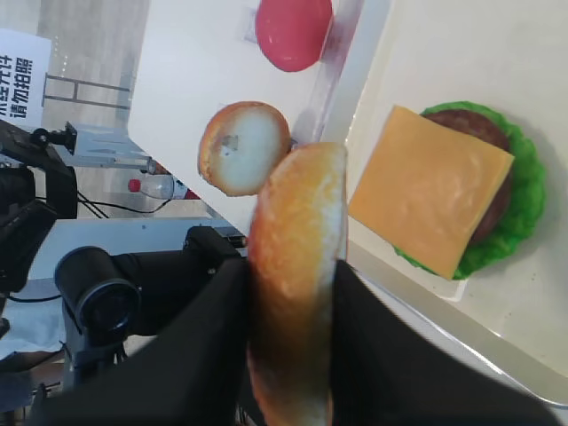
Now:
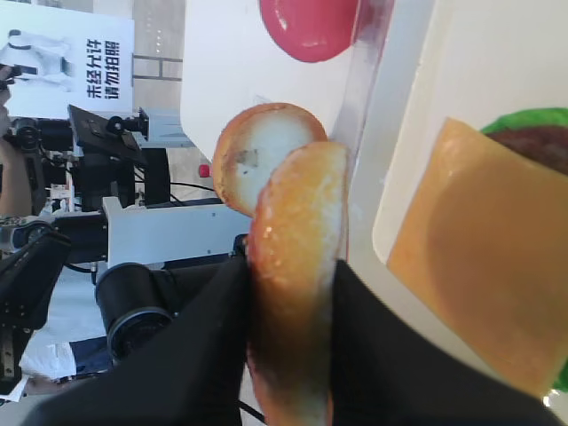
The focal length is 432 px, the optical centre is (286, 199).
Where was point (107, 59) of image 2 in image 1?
[17, 77]
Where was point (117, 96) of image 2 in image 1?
[24, 115]
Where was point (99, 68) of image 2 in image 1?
[7, 85]
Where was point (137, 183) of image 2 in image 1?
hidden
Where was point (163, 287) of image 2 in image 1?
[126, 266]
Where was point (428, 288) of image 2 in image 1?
[380, 222]
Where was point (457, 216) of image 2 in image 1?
[401, 168]
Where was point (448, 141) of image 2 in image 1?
[395, 120]
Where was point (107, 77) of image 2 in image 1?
[15, 95]
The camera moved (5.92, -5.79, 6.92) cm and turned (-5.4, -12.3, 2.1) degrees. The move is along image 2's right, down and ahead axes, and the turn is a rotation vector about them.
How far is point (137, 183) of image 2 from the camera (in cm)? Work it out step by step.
Match in image 1: hidden, so can't triangulate
Estimated depth ≈ 249.6 cm
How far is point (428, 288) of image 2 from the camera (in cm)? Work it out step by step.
Match in image 1: (380, 222)
Lens distortion: small
Corrected for the turn = (380, 222) rotated by (5.4, 12.3, -2.1) degrees = (484, 176)
Shift in y = 176 − 288 = -112 px
Pixels from centre = 176 − 199 = -23 px
Depth = (focal length × move down − pixels from centre × move ahead) ÷ shift = (432 × (-5.79) − (-23) × 6.92) ÷ (-112) = (-2501.28 − (-159.16)) ÷ (-112) = -2342.12 ÷ (-112) = 20.9 cm
